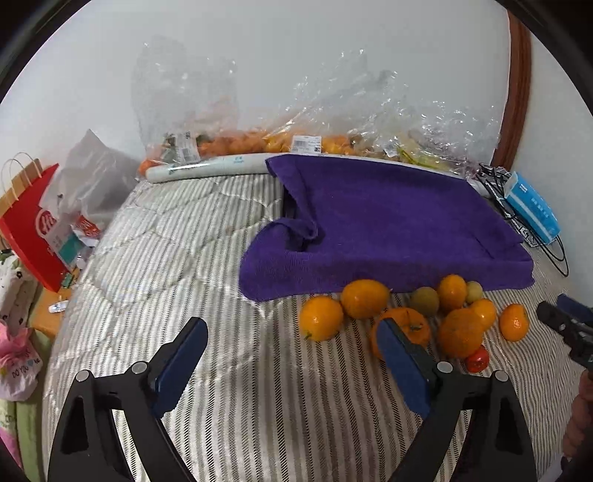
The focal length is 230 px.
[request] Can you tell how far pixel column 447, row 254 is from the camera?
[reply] 8.9 inches
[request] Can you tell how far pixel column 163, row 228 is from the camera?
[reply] 10.1 inches
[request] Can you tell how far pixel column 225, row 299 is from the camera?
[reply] 7.5 inches
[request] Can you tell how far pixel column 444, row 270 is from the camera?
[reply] 6.9 inches
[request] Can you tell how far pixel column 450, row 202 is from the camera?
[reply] 12.0 inches
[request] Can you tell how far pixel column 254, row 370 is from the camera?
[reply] 5.8 inches
